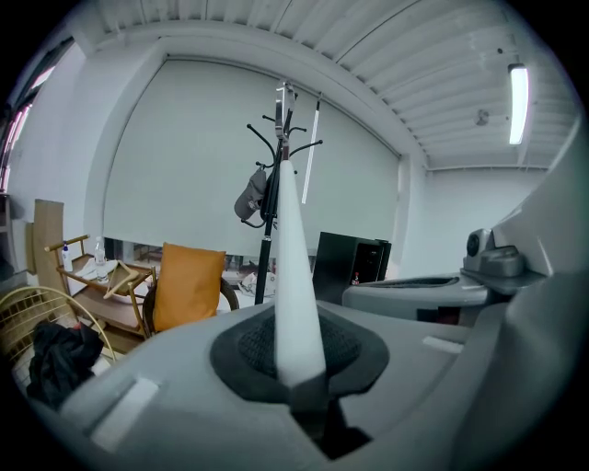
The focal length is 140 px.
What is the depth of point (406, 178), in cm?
192.4
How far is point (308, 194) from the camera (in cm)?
129.1
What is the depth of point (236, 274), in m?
1.355
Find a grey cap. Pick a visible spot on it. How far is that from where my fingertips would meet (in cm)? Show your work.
Where the fingertips would meet: pixel (304, 298), depth ≈ 11.0 cm
Grey cap: pixel (248, 203), depth ≈ 67.5 cm
Forward = object depth - fingertip depth = 67.5 - 11.0 = 56.5 cm
Right of the fingertips ≈ -24.1 cm
Down from the fingertips ≈ -21.0 cm
Total distance = sqrt(forward^2 + right^2 + down^2) = sqrt(56.5^2 + (-24.1)^2 + (-21.0)^2) = 64.9 cm
